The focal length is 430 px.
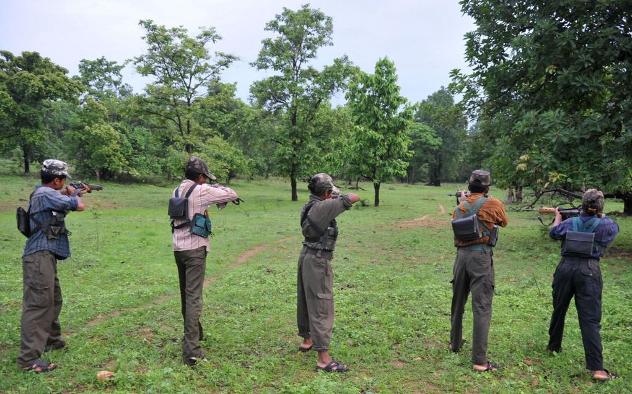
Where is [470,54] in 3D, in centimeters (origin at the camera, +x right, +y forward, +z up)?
(484, 1334, 447)

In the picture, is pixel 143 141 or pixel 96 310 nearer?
pixel 96 310

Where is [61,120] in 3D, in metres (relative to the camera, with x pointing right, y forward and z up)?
(-31.00, 51.88, 9.36)

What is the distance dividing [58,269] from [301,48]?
25.5 meters

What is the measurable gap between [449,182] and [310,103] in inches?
1953

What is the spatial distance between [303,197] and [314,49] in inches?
491

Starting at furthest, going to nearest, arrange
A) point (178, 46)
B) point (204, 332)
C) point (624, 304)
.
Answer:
point (178, 46)
point (624, 304)
point (204, 332)

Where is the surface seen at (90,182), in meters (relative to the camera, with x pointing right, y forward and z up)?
(-20.32, 38.41, 1.34)

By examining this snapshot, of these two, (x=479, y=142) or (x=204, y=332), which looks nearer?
(x=204, y=332)

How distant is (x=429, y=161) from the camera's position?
220 feet

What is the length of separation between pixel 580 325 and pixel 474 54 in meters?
10.2

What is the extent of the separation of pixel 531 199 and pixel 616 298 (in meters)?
23.5

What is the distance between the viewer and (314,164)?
3072 centimetres

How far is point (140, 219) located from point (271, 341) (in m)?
15.0

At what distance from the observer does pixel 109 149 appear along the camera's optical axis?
38844 millimetres

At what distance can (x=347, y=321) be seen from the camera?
6684mm

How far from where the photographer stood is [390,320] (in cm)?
675

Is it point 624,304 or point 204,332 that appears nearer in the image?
point 204,332

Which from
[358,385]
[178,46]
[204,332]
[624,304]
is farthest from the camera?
[178,46]

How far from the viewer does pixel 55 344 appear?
5.45 metres

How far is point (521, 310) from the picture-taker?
286 inches

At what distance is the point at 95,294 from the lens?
8164mm

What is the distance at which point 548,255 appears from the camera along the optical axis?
1194 cm
